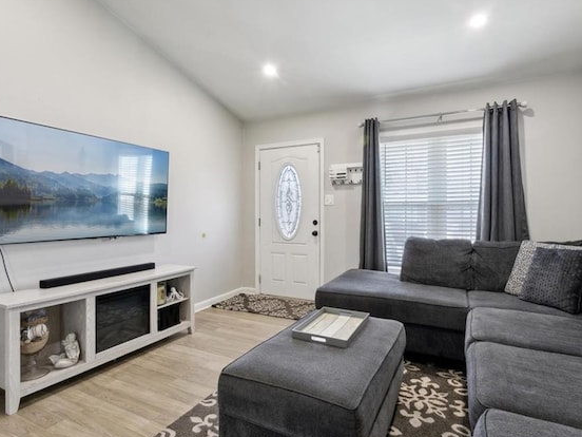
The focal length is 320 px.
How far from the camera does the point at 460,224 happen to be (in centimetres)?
344

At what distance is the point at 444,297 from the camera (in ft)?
8.04

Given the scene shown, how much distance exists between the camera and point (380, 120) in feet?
12.4

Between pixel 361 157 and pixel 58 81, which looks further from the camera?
pixel 361 157

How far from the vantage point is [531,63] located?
2883 millimetres

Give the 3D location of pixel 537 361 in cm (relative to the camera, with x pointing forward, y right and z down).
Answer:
(140, 109, 63)

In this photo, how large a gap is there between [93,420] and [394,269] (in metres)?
3.07

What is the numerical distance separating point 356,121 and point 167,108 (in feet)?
7.25

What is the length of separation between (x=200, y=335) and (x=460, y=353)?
7.34 feet

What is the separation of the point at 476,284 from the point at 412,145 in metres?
1.70

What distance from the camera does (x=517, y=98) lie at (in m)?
3.13

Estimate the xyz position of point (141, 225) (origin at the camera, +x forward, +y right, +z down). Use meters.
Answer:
(3.08, -1.43, 0.07)

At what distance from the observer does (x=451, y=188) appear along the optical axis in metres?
3.48

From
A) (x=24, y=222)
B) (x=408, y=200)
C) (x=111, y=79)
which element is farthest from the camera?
(x=408, y=200)

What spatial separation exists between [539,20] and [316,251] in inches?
121

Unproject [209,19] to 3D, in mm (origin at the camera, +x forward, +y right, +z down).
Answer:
(2835, -721, -1761)

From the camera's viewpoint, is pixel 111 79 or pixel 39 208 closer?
pixel 39 208

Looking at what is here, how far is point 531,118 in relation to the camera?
3.09 meters

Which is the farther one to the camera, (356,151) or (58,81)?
(356,151)

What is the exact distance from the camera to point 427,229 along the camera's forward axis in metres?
3.60

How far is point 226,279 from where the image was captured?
4.37 metres

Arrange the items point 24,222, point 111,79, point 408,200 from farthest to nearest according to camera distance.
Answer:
point 408,200
point 111,79
point 24,222

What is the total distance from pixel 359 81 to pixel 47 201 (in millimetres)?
3081
